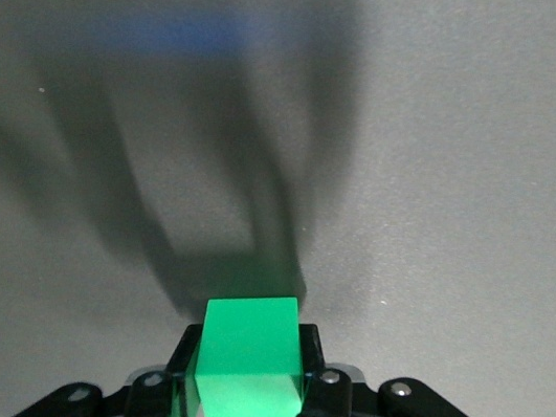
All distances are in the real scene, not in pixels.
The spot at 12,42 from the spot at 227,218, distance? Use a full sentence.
The real-world distance between the spot at 12,42 and the spot at 227,218 is approximately 0.077 m.
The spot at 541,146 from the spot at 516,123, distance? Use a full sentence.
The real-world distance between the spot at 541,146 and the spot at 516,123 is approximately 0.013 m.
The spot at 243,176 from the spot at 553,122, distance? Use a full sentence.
The real-world distance between the spot at 243,176 and the spot at 553,122 is approximately 0.095 m.
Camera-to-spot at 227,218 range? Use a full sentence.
In this image, the depth of the spot at 227,218 is roughly 0.136 m.
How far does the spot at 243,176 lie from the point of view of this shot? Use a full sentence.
Measured from the camera, the spot at 243,176 is 0.128 m away.
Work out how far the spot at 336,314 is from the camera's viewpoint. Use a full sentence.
The camera sees the spot at 336,314 at a depth of 0.162 m.
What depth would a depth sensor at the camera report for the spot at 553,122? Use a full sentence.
The depth of the spot at 553,122 is 0.120 m.
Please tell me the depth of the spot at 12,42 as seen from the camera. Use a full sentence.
The depth of the spot at 12,42 is 0.105 m.
